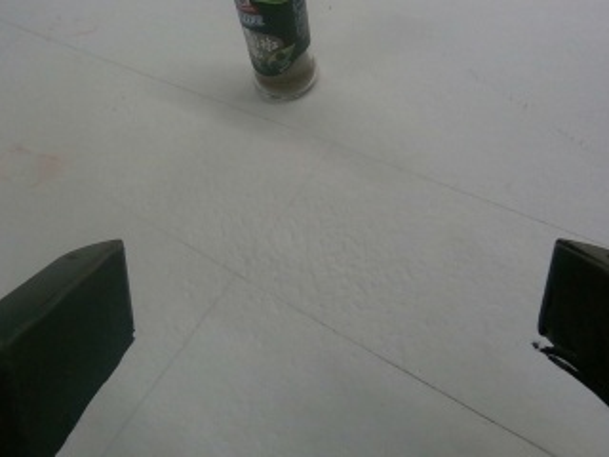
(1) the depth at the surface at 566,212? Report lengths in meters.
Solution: 0.195 meters.
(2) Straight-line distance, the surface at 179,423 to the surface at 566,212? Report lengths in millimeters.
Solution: 196 millimeters.
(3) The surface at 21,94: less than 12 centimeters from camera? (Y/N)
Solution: N.
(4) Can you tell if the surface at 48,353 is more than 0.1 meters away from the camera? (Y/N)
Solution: N.
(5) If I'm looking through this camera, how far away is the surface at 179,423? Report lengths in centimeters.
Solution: 16.5 centimeters.
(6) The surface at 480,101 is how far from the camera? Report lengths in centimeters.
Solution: 23.7 centimeters.
